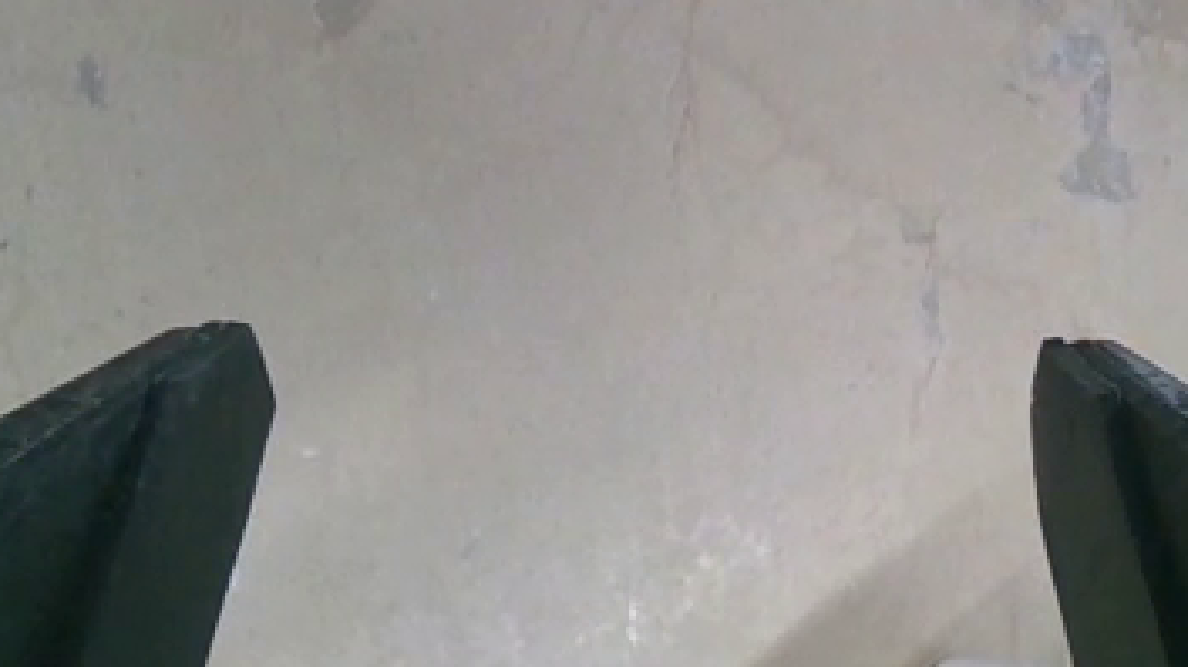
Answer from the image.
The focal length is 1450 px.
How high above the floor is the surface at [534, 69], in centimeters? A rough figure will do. ~0 centimeters
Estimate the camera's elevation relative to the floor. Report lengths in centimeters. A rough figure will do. ~34 centimeters
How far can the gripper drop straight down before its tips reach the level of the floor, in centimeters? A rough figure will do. ~20 centimeters
